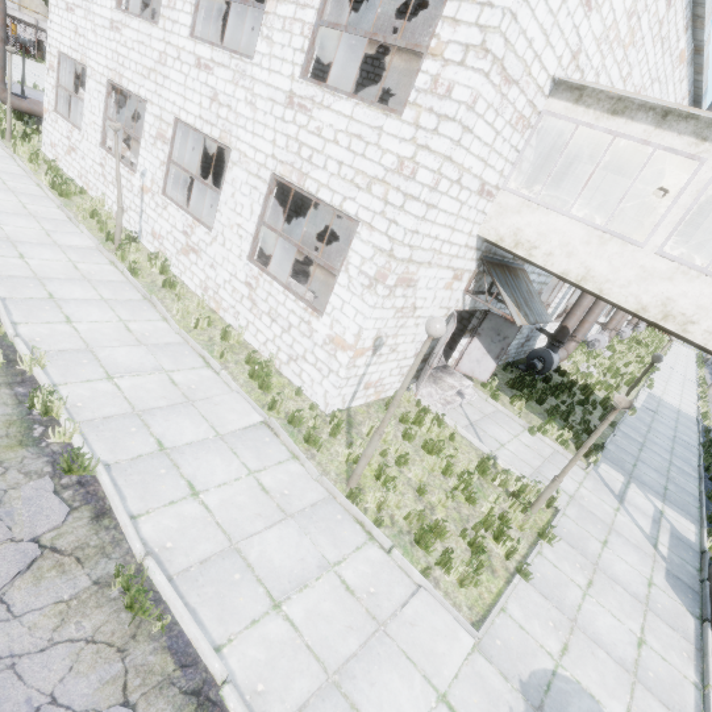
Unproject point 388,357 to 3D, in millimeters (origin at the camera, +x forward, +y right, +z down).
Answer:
(9889, 765, 53)

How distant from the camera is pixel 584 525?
31.1ft

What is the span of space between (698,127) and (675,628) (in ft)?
28.9

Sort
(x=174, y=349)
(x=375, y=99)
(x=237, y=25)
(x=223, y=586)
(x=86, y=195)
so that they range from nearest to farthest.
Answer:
(x=223, y=586), (x=174, y=349), (x=86, y=195), (x=375, y=99), (x=237, y=25)

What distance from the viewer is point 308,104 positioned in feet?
28.9

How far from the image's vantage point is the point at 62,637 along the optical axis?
13.0 ft

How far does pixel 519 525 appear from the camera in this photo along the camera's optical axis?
27.4ft

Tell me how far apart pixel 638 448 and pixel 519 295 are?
9.10 meters

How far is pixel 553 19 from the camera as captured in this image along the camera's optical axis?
721cm

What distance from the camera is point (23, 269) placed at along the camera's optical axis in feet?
31.2

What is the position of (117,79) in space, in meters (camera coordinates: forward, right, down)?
(13.59, -7.50, -8.65)

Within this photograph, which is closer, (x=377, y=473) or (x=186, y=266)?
(x=377, y=473)

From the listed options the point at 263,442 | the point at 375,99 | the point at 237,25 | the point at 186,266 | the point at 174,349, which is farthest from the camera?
the point at 237,25

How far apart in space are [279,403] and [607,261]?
269 inches

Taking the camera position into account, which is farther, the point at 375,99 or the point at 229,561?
the point at 375,99

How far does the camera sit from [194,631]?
4.35 m

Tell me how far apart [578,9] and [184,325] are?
983cm

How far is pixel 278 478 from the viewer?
22.9 feet

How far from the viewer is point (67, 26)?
15445 mm

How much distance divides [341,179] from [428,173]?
193cm

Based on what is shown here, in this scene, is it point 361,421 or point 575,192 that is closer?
point 361,421

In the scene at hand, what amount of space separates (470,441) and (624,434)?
361 inches

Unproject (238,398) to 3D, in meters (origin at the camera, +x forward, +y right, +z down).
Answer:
(8.36, -2.35, 0.86)
